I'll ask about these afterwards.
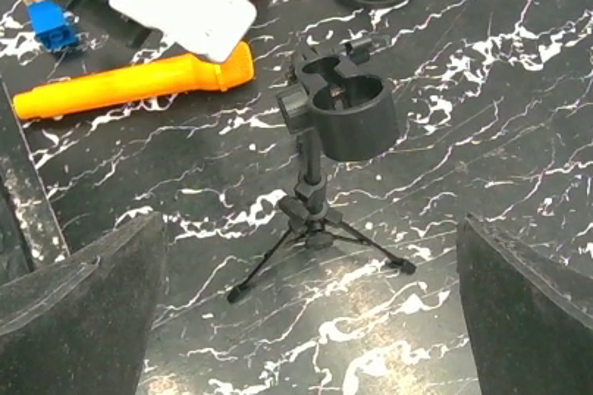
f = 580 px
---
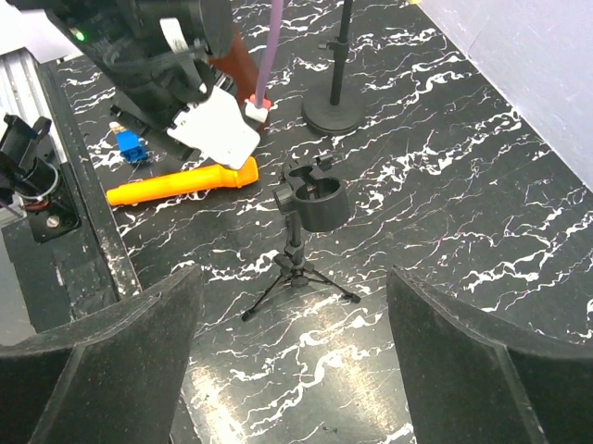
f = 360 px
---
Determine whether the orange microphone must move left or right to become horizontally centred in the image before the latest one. right
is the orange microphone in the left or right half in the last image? left
